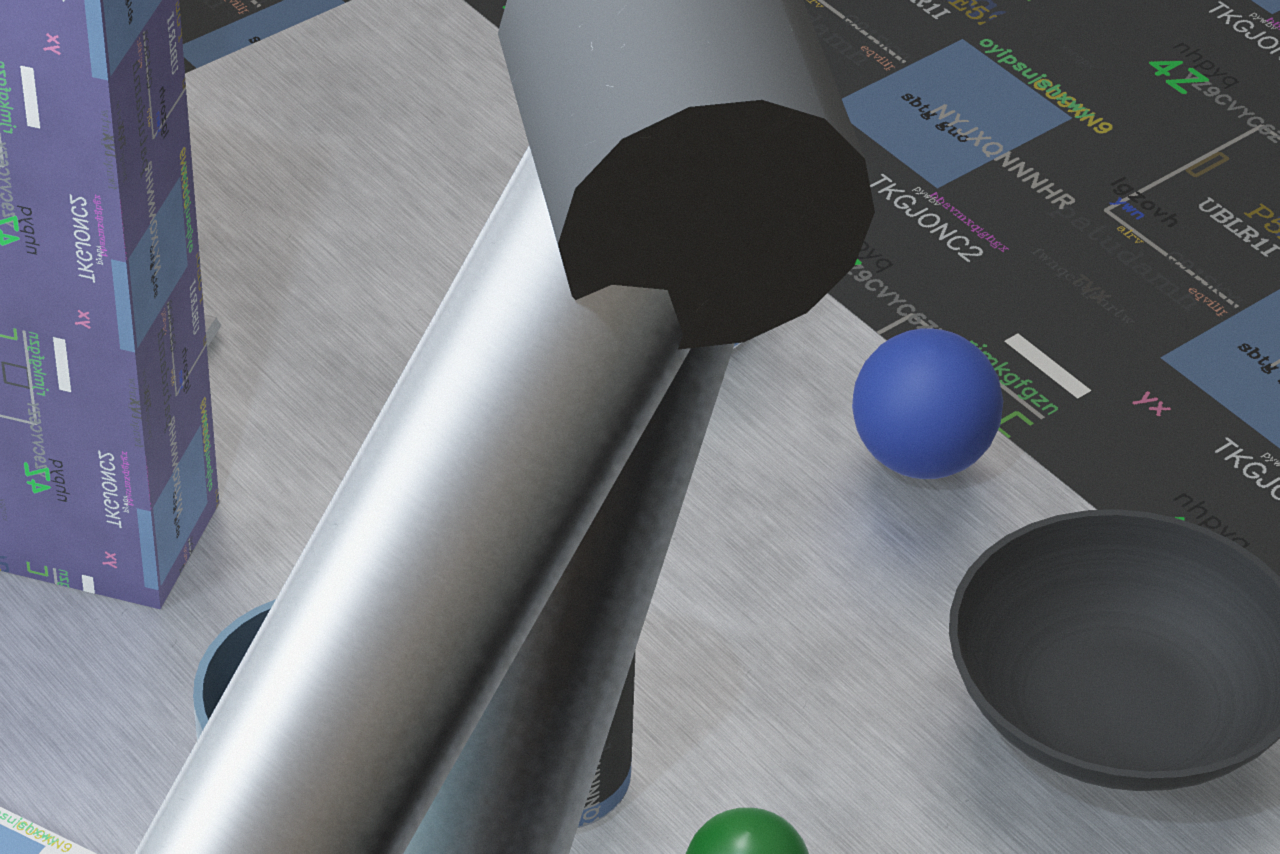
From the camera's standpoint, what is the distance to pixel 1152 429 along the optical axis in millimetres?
2279

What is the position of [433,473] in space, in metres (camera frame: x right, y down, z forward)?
(-0.040, 0.009, 0.686)

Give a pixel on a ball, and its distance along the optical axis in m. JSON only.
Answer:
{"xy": [927, 403], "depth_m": 1.302}

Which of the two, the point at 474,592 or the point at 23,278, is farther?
the point at 23,278

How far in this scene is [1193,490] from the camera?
2239 mm

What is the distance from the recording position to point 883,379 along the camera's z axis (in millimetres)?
1310

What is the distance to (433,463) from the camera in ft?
2.252

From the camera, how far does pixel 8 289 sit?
1.191 metres

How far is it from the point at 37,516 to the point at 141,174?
16.4cm

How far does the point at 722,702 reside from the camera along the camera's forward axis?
1.256m

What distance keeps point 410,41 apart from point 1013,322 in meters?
0.897

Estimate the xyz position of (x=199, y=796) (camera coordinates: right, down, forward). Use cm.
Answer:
(-8.8, 7.4, 70.2)

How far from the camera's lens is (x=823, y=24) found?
2.585 meters

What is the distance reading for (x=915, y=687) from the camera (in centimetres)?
126.3

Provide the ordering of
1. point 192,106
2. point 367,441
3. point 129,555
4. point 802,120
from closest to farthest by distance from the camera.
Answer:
1. point 802,120
2. point 367,441
3. point 129,555
4. point 192,106

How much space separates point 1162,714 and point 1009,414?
1042 mm

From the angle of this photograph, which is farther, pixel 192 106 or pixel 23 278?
pixel 192 106

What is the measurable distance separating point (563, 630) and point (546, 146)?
12.6cm
